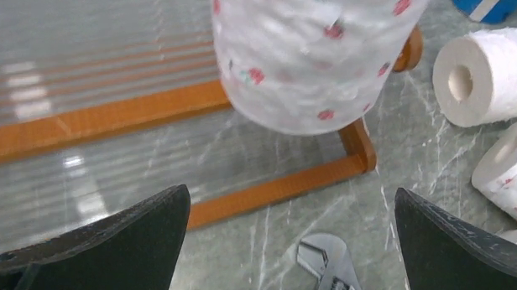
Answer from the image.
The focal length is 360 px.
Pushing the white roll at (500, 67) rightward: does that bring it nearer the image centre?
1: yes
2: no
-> 2
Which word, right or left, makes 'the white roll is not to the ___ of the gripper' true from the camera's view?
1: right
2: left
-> 2
